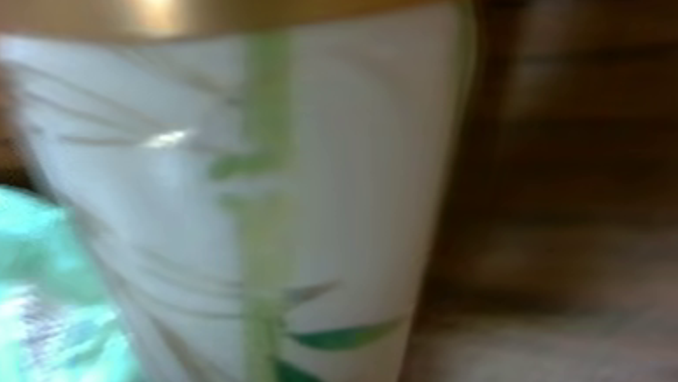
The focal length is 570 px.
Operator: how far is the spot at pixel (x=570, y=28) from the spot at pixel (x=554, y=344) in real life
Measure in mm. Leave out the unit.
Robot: 50
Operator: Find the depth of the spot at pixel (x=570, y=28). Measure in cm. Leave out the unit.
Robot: 8.0
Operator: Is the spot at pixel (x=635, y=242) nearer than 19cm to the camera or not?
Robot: yes
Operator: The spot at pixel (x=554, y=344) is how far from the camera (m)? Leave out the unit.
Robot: 0.096
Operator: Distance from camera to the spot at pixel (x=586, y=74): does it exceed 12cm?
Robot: no
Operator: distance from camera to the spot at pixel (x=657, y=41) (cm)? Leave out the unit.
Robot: 7.7
